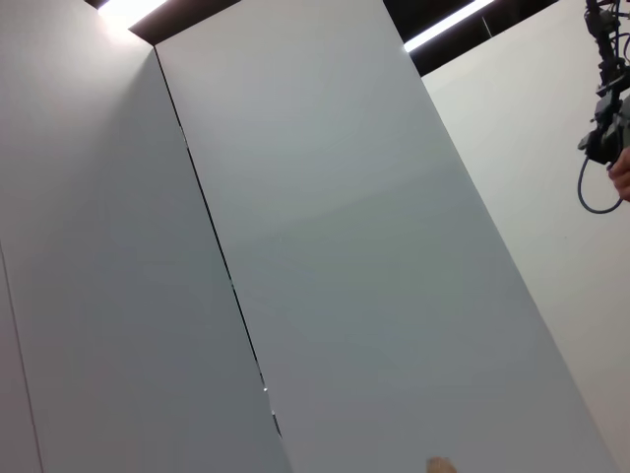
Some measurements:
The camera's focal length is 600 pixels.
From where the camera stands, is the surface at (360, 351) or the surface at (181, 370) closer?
the surface at (181, 370)
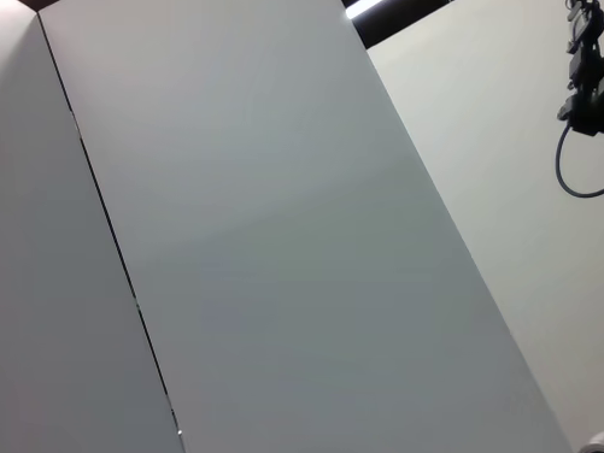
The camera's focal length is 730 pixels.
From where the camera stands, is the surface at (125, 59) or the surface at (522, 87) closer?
the surface at (125, 59)
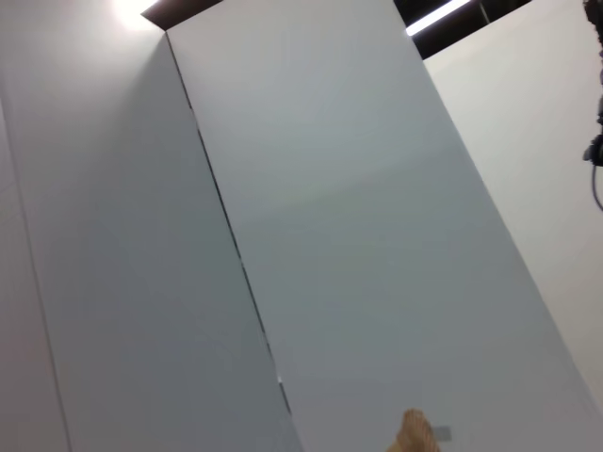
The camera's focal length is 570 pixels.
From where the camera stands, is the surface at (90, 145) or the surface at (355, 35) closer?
the surface at (90, 145)
